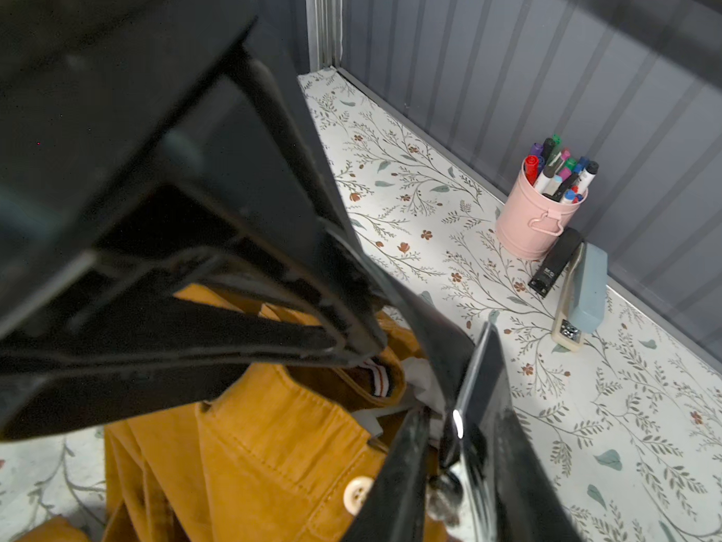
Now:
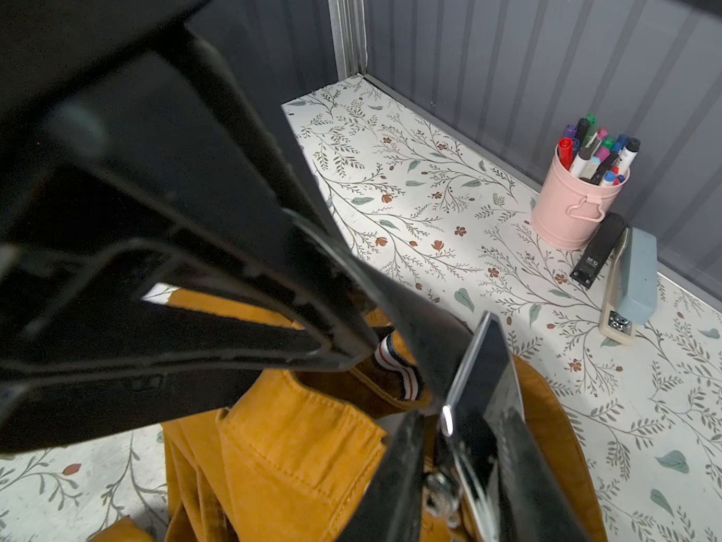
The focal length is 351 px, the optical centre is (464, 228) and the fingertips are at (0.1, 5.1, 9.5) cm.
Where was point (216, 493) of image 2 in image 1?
[164, 489]
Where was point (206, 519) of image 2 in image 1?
[152, 516]
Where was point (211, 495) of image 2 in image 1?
[158, 492]
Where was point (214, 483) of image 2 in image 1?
[163, 480]
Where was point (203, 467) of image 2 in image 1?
[151, 463]
